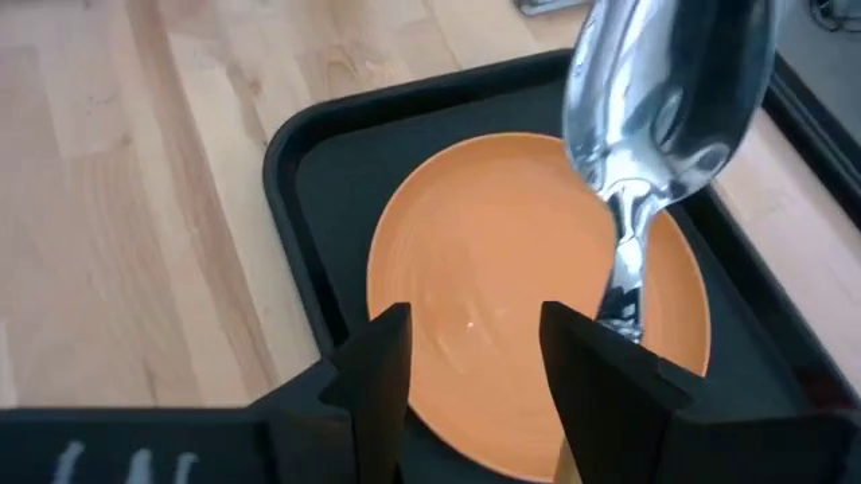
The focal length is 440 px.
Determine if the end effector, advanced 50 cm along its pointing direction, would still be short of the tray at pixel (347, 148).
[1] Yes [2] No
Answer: 2
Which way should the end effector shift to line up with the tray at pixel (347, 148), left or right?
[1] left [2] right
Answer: 1
